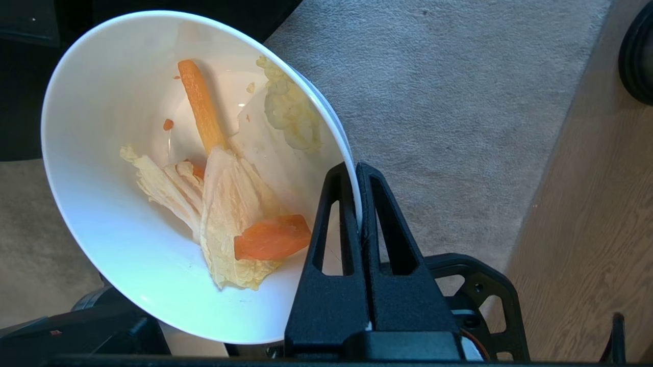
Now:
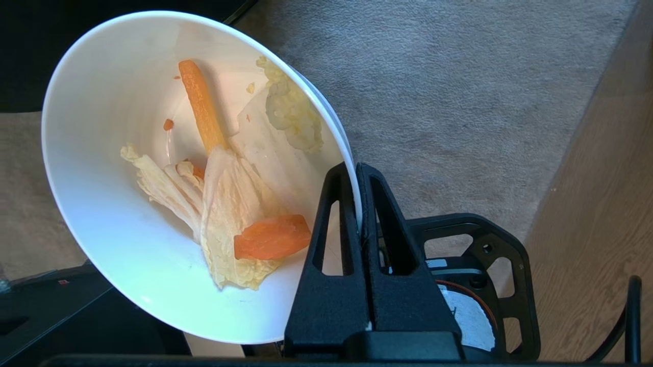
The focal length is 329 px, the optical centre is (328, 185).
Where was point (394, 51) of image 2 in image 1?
[378, 78]
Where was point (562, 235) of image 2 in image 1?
[545, 249]
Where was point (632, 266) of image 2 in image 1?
[612, 276]
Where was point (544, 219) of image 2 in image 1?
[528, 234]
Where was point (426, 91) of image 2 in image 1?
[410, 116]
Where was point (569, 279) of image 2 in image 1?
[555, 291]
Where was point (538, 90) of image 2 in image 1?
[516, 113]
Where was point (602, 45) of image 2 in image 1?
[571, 71]
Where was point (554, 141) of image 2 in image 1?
[533, 160]
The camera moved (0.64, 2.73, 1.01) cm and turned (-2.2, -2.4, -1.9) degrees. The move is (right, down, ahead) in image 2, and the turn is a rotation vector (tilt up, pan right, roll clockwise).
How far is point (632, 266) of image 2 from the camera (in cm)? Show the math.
In image 1: (612, 276)
Lens distortion: small
Without the rotation = (612, 276) rotated by (2.2, 2.4, 1.9) degrees = (631, 276)
Shift in y = 276 - 266 = 10 px
Pixels from centre = 276 - 185 = 91 px
Depth = (focal length * move down - pixels from centre * move ahead) / shift = (329 * 2.73 - 91 * 1.01) / 10 = (898.17 - 91.91) / 10 = 806.26 / 10 = 80.6 cm
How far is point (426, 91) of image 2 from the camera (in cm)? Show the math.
In image 1: (410, 116)
Lens distortion: small
Without the rotation = (410, 116) rotated by (2.2, 2.4, 1.9) degrees = (428, 105)
Shift in y = 105 - 91 = 14 px
Pixels from centre = 105 - 185 = -80 px
Depth = (focal length * move down - pixels from centre * move ahead) / shift = (329 * 2.73 - (-80) * 1.01) / 14 = (898.17 - (-80.8)) / 14 = 978.97 / 14 = 69.9 cm
